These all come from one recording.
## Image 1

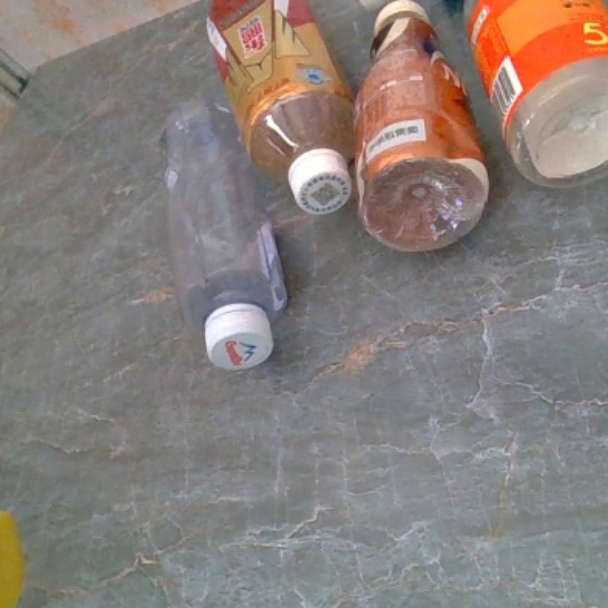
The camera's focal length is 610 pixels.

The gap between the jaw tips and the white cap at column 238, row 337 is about 0.19 meters.
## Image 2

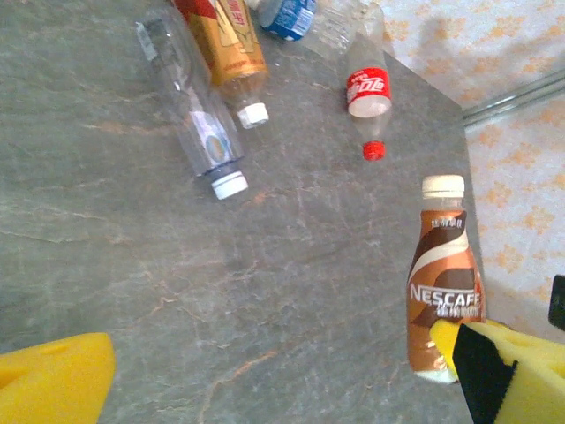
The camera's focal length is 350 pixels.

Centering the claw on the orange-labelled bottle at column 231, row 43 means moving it 0.05 meters to the left and 0.07 meters up.
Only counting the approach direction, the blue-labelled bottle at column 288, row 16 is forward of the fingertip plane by 0.41 meters.
